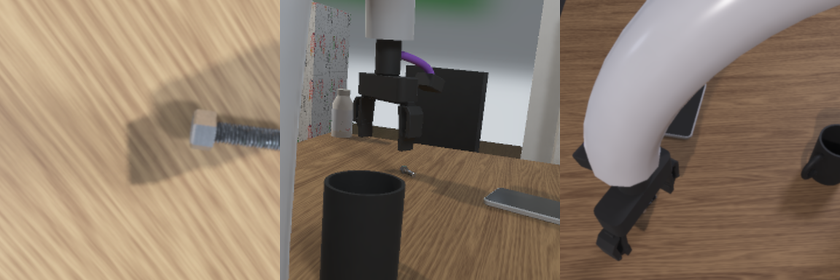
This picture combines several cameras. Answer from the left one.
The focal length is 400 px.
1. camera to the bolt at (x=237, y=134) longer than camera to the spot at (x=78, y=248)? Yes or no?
no
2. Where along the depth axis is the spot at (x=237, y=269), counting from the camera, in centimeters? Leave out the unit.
16.2
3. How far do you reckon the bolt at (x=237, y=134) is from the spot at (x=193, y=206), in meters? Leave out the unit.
0.037
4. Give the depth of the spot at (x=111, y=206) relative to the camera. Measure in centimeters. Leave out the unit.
15.8
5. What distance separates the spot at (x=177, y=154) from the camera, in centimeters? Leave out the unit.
14.9
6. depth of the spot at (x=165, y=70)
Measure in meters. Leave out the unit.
0.140
